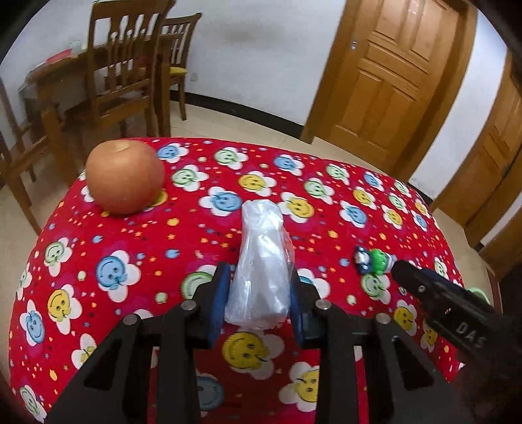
Please compute the straight-line distance between the bunched bag at (261,274) and the red smiley-flower cloth at (326,209). Use cm.
Answer: 13.2 centimetres
Which has the larger distance to the camera, the bunched bag or the red smiley-flower cloth?
Answer: the red smiley-flower cloth
Width across the bunched bag, please. Use cm.
Answer: 2.9 centimetres
distance camera the apple
Use cm.
Answer: 13.1 centimetres
